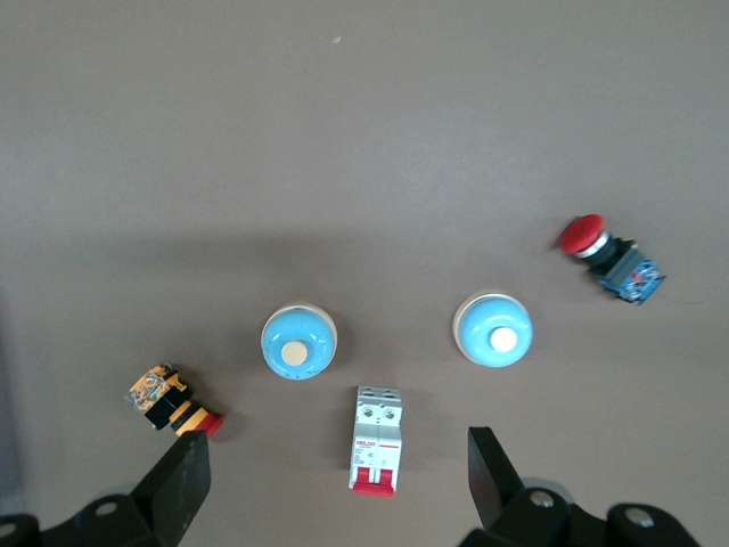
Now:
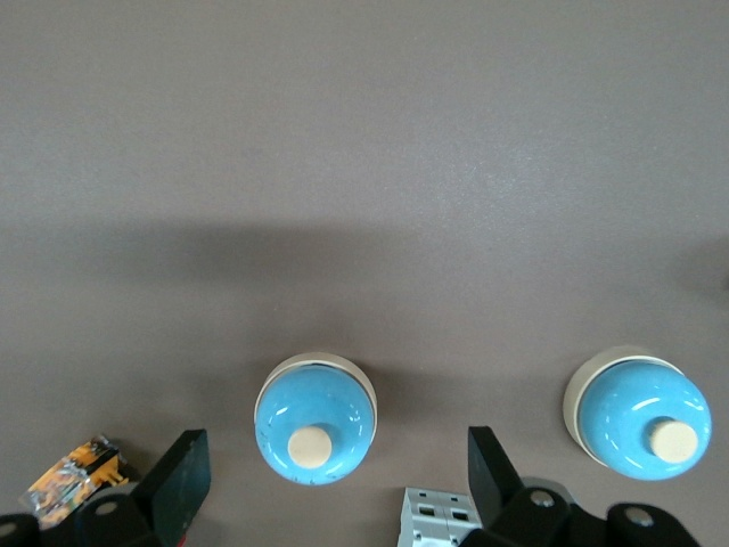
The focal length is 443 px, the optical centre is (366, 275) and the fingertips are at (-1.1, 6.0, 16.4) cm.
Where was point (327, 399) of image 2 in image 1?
[304, 328]
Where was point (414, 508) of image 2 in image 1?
[361, 393]
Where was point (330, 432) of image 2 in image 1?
[306, 345]
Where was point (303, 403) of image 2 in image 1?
[290, 330]
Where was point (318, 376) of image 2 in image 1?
[298, 315]
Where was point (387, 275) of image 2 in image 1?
[338, 253]
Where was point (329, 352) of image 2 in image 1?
[305, 301]
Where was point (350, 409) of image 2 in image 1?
[318, 332]
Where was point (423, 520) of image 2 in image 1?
[365, 397]
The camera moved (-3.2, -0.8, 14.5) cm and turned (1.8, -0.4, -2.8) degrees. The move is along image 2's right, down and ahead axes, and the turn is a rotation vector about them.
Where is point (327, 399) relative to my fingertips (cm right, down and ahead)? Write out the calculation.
Match in image 1: (304, 328)
Lens distortion: small
Corrected for the turn = (304, 328) rotated by (-1.8, 0.4, 2.8) degrees = (304, 339)
Disparity in y = 339 - 399 = -60 px
Pixels from centre = 339 - 275 = 64 px
Depth = (focal length × move down - pixels from centre × move ahead) / disparity = (443 × (-0.8) - 64 × 14.5) / (-60) = (-354.4 - 928) / (-60) = -1282.4 / (-60) = 21.4 cm
Right of the camera = (x - centre x) × depth / focal length = (327 - 366) × 21.4 / 443 = -1.9 cm
Down from the camera = (y - centre y) × depth / focal length = (399 - 275) × 21.4 / 443 = 6.0 cm
Offset = (right, down, depth) - fingertips = (-1.9, 6.0, 21.4) - (-1.1, 6.0, 16.4) = (-0.8, 0.0, 5.0) cm
Between the fingers? no
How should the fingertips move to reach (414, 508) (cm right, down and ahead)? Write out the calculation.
Match in image 1: (361, 393)
Lens distortion: small
Corrected for the turn = (361, 393) rotated by (-1.8, 0.4, 2.8) degrees = (358, 408)
Disparity in y = 408 - 508 = -100 px
Pixels from centre = 408 - 275 = 133 px
Depth = (focal length × move down - pixels from centre × move ahead) / disparity = (443 × (-0.8) - 133 × 14.5) / (-100) = (-354.4 - 1928.5) / (-100) = -2282.9 / (-100) = 22.8 cm
Right of the camera = (x - centre x) × depth / focal length = (414 - 366) × 22.8 / 443 = 2.5 cm
Down from the camera = (y - centre y) × depth / focal length = (508 - 275) × 22.8 / 443 = 12.0 cm
Offset = (right, down, depth) - fingertips = (2.5, 12.0, 22.8) - (-1.1, 6.0, 16.4) = (3.6, 6.0, 6.4) cm
Between the fingers? no
